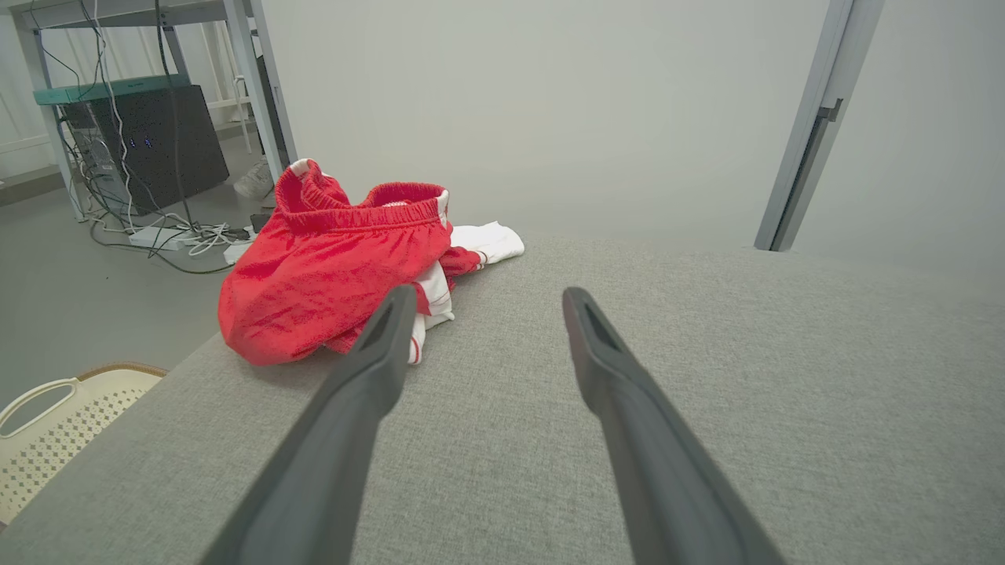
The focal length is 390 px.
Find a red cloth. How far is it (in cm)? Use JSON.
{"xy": [336, 252], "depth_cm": 26.6}
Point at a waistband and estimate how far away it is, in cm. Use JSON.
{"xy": [385, 213], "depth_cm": 27.9}
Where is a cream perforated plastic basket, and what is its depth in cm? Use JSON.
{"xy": [103, 385], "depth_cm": 59.7}
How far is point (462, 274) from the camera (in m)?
0.362
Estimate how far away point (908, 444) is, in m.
0.207
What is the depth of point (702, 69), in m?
0.600
